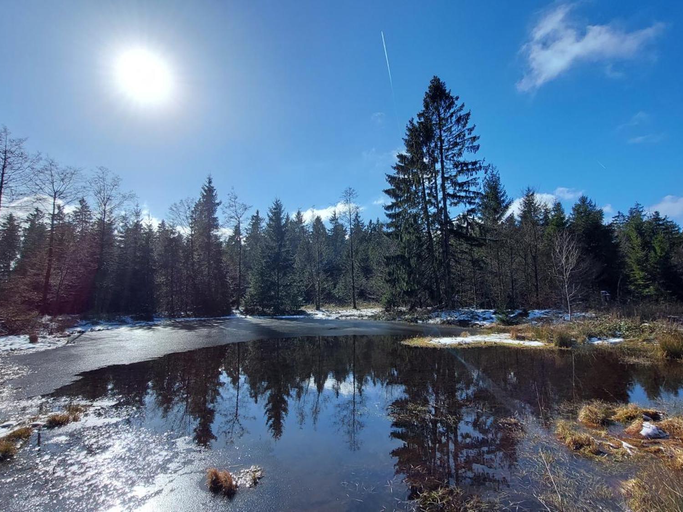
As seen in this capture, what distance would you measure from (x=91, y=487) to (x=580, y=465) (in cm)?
617

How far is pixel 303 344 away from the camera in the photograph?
16469 millimetres

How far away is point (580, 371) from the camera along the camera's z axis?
10017mm

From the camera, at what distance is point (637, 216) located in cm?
5287

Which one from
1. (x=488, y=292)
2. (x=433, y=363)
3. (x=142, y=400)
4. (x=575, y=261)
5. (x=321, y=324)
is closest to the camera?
(x=142, y=400)

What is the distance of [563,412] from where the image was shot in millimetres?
6781

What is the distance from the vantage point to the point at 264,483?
180 inches

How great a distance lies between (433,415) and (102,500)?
5272 mm

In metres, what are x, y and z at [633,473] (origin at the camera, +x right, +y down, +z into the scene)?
(3.56, 2.65, 4.42)

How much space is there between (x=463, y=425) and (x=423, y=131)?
1043 inches

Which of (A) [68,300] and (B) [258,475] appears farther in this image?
(A) [68,300]

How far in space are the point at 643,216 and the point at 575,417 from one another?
7618cm

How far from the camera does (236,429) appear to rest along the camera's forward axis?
642cm

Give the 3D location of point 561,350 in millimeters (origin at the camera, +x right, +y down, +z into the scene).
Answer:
(8142, 3523, 13405)

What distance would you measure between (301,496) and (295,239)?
219 feet

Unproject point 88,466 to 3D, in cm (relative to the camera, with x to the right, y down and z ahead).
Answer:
(-346, 288, 490)

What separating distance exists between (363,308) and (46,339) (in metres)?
27.9

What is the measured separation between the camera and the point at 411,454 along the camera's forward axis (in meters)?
5.29

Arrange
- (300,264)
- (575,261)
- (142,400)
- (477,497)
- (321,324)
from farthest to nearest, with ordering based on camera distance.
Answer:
(300,264) > (321,324) > (575,261) > (142,400) > (477,497)

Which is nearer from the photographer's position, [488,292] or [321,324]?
[321,324]

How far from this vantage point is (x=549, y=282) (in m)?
30.0

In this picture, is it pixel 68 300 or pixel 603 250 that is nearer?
pixel 68 300

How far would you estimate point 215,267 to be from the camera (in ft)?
116
